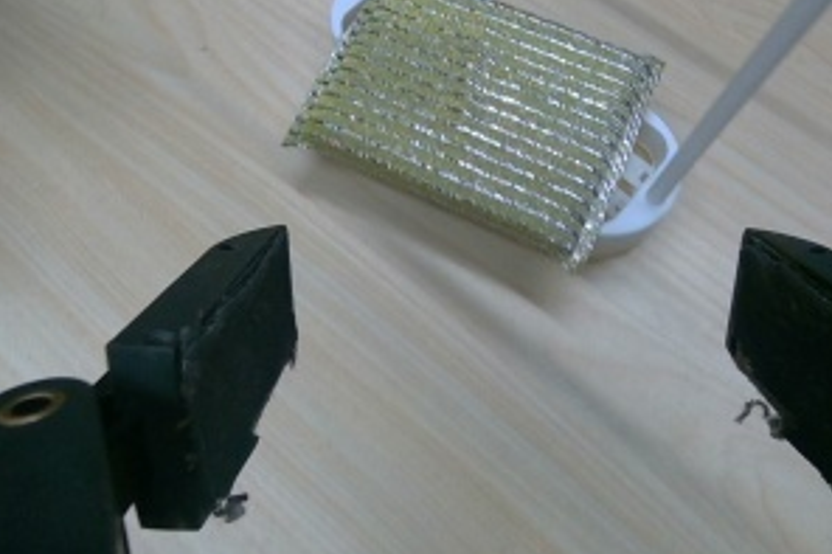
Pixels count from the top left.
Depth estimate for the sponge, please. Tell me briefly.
Looks like 23.2 centimetres.
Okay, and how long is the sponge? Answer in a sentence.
It measures roughly 12.1 centimetres.
